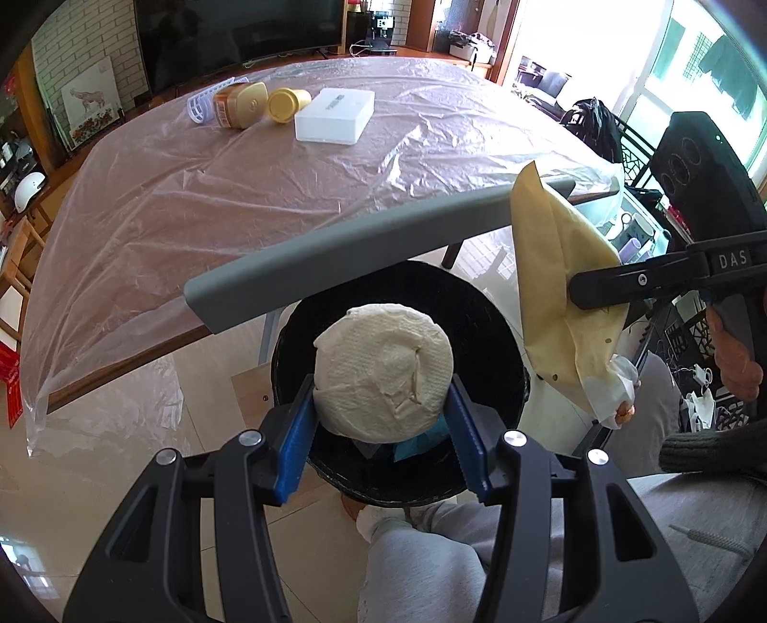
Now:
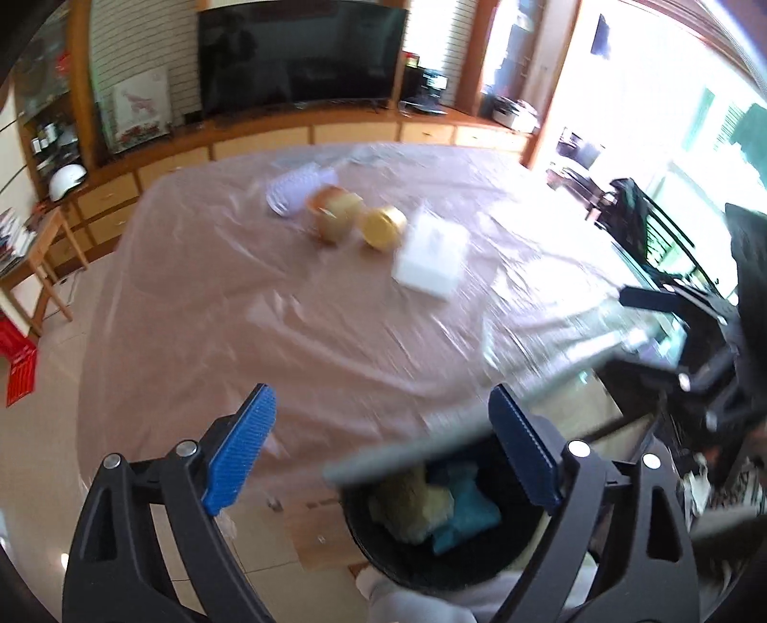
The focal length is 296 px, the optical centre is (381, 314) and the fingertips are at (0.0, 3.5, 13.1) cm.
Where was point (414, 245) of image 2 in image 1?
[313, 106]
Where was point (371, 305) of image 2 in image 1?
[270, 160]
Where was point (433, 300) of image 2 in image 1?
[335, 148]
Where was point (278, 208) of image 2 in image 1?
[197, 118]
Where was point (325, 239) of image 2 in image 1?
[235, 126]
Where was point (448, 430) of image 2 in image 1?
[326, 231]
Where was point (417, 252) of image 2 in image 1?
[315, 110]
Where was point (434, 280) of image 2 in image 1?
[333, 128]
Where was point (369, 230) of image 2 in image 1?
[274, 106]
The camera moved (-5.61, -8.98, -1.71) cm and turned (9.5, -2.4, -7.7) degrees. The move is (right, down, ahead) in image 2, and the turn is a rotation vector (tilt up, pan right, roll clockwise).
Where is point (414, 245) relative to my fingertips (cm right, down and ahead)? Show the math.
Same point in image 1: (313, 106)
Lens distortion: too large to triangulate
Depth by eye ≈ 25.2 cm
Right of the camera ≈ 2.9 cm
Down from the camera ≈ -6.0 cm
Offset = (right, down, depth) - fingertips = (2.9, -6.0, 25.2) - (0.0, 3.5, 13.1) = (2.9, -9.5, 12.1) cm
Between the fingers? no
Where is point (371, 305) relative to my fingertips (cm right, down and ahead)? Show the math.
Same point in image 1: (270, 160)
Lens distortion: too large to triangulate
Depth by eye ≈ 23.7 cm
Right of the camera = (x - centre x) · depth / focal length = (371 - 381) · 23.7 / 296 = -0.8 cm
Down from the camera = (y - centre y) · depth / focal length = (305 - 314) · 23.7 / 296 = -0.7 cm
Offset = (right, down, depth) - fingertips = (-0.8, -0.7, 23.7) - (0.0, 3.5, 13.1) = (-0.8, -4.2, 10.6) cm
Between the fingers? no
